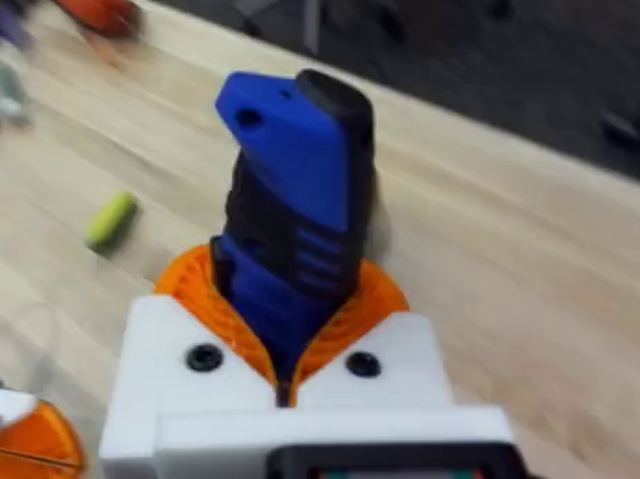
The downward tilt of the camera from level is 60°.
